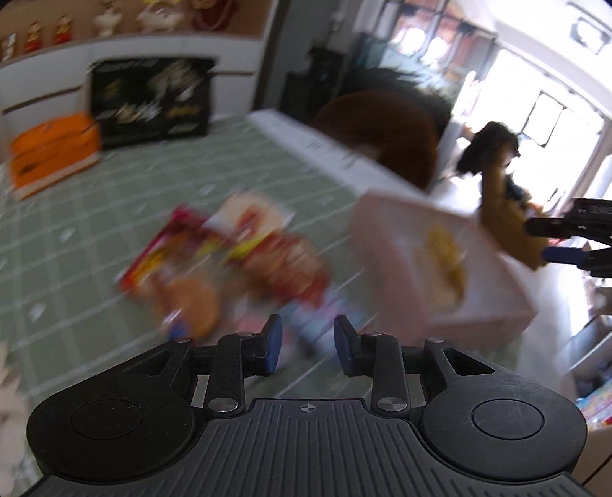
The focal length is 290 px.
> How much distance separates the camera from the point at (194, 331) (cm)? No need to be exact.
18 cm
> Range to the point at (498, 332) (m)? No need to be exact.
0.24 m
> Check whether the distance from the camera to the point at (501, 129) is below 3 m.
yes
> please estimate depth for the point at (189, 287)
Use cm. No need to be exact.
21 cm
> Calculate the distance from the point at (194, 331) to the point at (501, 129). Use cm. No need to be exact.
200 cm
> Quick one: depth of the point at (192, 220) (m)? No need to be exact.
0.26 m
